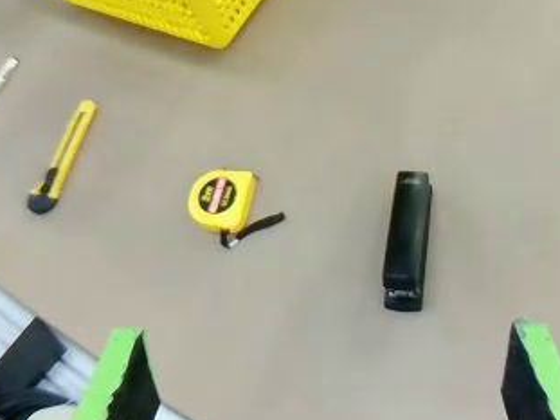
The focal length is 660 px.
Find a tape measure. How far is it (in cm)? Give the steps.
Position in the image: (220, 200)
Endpoints: (208, 174), (250, 233)
Apparent size = √((250 - 208)² + (233 - 174)²) = 72 px
Actual size ≈ 7.1 cm
Depth = focal length · actual size / apparent size = 660 · 7.1 / 72 = 65.1 cm
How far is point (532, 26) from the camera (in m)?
0.674
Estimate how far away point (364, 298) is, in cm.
55.6
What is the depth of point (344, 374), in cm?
52.4
